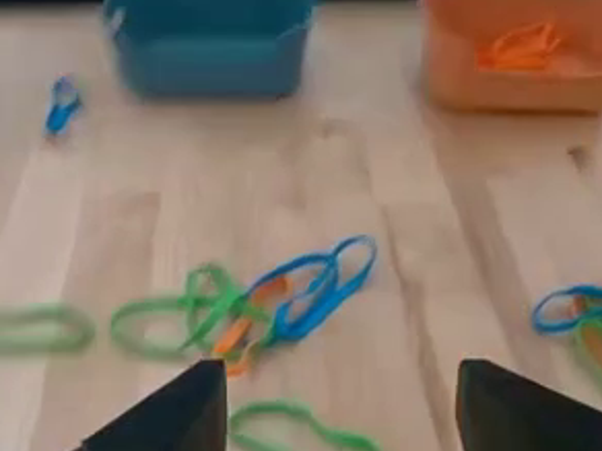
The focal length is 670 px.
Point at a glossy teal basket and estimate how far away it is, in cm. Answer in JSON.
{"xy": [209, 27], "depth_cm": 55.4}
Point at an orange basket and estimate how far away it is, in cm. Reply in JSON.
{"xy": [479, 11], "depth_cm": 52.8}
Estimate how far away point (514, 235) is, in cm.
40.4
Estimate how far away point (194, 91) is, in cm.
50.2
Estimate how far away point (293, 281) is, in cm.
37.6
